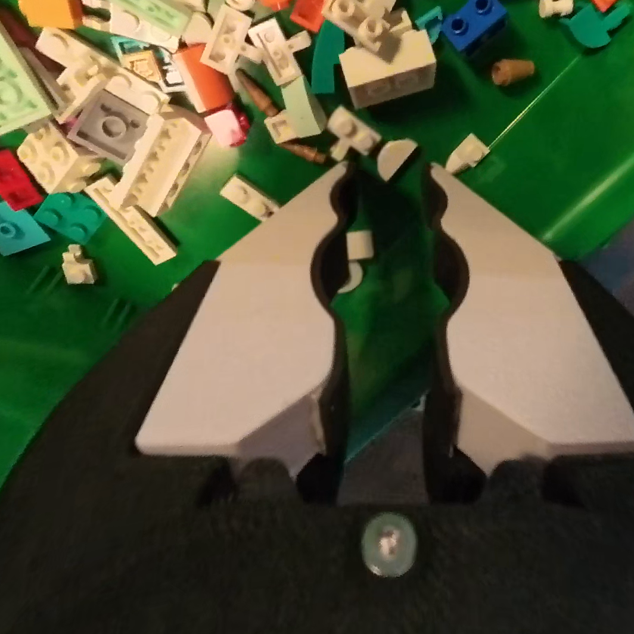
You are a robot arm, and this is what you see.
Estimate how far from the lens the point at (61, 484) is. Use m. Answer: 0.070m
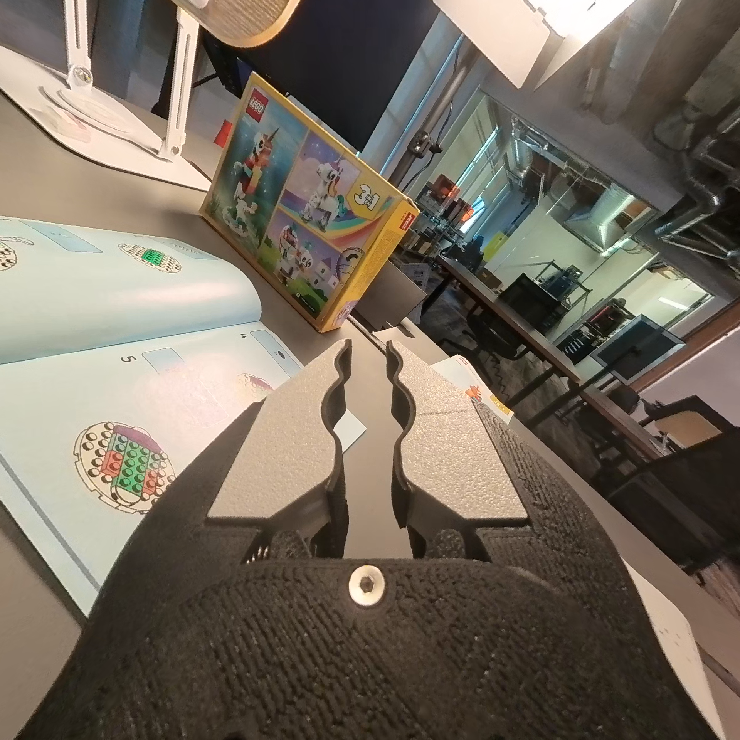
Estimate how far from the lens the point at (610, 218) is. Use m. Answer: 4.754m
